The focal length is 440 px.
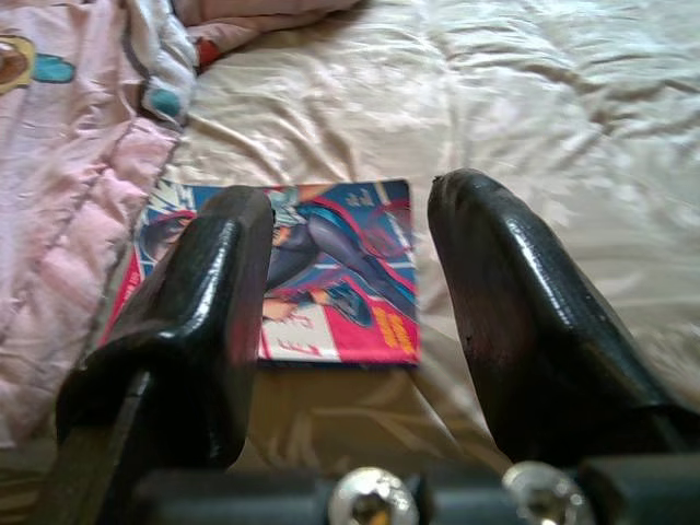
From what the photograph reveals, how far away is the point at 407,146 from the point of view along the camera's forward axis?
41.2 centimetres

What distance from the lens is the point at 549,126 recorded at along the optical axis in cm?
42.8

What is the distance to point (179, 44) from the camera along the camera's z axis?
1.431ft

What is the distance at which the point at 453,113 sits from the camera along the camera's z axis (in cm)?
44.1

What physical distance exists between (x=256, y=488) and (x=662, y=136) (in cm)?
50.8

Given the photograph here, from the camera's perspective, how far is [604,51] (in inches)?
19.97

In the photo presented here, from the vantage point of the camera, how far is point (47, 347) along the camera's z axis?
0.929 feet

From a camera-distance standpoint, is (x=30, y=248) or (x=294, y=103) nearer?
(x=30, y=248)

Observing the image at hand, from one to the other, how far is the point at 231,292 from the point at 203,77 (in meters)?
0.48

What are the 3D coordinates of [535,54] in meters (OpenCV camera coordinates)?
(0.223, -0.243, 0.507)

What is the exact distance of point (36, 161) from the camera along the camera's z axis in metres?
0.36

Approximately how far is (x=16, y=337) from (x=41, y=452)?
0.08 meters

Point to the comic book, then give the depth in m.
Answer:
(296, 275), 0.313 m

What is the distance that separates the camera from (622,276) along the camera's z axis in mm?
324

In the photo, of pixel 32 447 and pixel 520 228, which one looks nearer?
pixel 520 228

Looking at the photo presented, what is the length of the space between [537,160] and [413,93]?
0.488 feet

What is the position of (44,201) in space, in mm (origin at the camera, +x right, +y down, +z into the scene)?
(-238, -46, 342)
